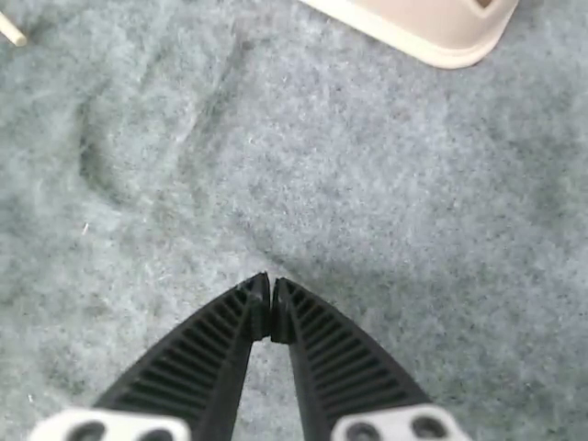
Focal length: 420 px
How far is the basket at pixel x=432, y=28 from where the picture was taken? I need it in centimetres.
I'd say 13.6 cm.

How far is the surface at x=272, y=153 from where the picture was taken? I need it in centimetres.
I'd say 14.8 cm.

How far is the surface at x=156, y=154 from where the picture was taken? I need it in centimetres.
I'd say 14.8 cm.

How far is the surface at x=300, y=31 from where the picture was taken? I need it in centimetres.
I'd say 15.1 cm.

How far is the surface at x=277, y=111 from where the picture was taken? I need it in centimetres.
I'd say 14.9 cm.

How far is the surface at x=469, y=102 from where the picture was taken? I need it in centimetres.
I'd say 14.7 cm.

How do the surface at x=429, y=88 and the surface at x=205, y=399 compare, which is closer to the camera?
Looks like the surface at x=205, y=399.

